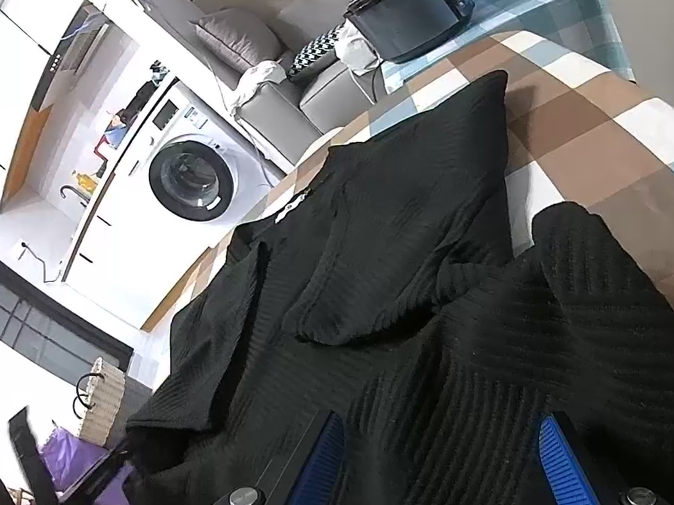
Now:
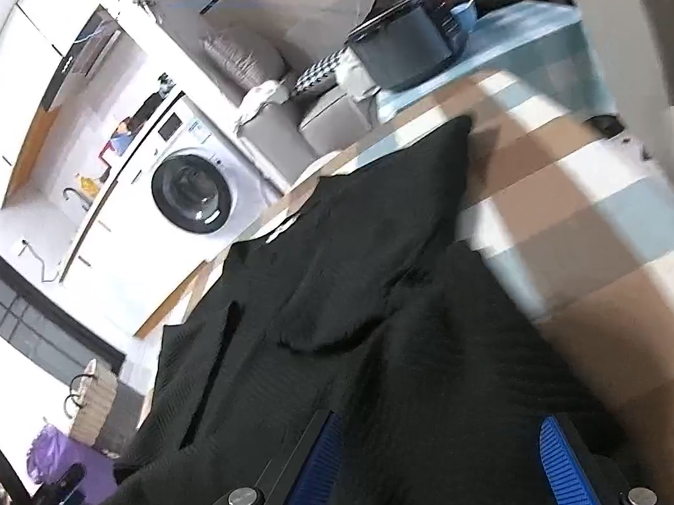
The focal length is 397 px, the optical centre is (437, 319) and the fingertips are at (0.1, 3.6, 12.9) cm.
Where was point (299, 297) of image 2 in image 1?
[317, 282]
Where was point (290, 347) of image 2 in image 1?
[313, 340]
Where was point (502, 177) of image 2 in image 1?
[548, 138]
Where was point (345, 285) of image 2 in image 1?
[374, 266]
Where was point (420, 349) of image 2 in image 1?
[488, 336]
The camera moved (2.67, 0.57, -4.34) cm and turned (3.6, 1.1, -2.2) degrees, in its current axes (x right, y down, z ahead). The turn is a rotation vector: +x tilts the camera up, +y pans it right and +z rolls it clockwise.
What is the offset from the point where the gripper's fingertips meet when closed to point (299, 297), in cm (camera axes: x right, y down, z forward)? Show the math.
Match in image 1: (317, 282)
Lens distortion: too large to triangulate
Depth by eye ≈ 34.0 cm
Right of the camera ≈ -12.4 cm
Down from the camera ≈ -2.0 cm
Offset = (right, down, depth) - fingertips = (-12.4, -2.0, 34.0) - (0.1, 3.6, 12.9) = (-12.5, -5.6, 21.1) cm
Between the fingers? no
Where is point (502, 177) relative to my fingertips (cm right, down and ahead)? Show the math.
Match in image 1: (548, 138)
Lens distortion: too large to triangulate
Depth by eye ≈ 31.2 cm
Right of the camera ≈ 5.4 cm
Down from the camera ≈ -11.9 cm
Offset = (right, down, depth) - fingertips = (5.4, -11.9, 31.2) - (0.1, 3.6, 12.9) = (5.3, -15.5, 18.3) cm
Between the fingers? no
